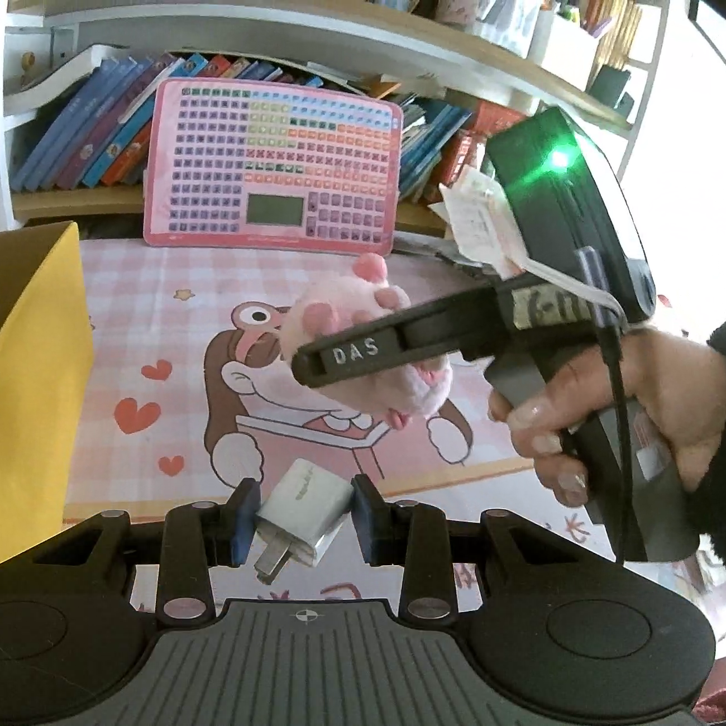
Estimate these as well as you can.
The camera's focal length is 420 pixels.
With respect to the camera, is the pink plush toy at (336, 303) moved farther or closer when it's brought to the small white charger plug at (302, 515)?
Answer:
Closer.
Does the small white charger plug at (302, 515) measure wider than 60 millimetres?
Answer:
No.
Say whether the pink plush toy at (336, 303) appears up or down from the small white charger plug at (302, 515) in the image.
Answer:
Up.
